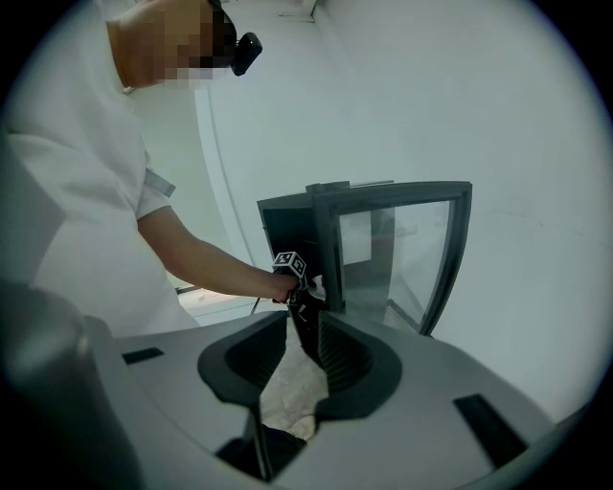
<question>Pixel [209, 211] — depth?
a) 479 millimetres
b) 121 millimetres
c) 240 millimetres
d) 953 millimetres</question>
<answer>d</answer>
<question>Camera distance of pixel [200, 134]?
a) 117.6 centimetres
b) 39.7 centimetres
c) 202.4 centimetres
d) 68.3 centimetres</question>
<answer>d</answer>
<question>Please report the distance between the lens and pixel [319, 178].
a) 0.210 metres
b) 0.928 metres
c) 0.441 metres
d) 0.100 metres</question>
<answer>b</answer>
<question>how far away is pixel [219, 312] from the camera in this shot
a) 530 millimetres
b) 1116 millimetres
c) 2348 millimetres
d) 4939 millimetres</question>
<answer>b</answer>
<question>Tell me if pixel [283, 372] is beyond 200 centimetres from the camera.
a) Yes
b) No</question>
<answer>b</answer>
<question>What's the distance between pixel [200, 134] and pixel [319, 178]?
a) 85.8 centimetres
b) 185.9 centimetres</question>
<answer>a</answer>
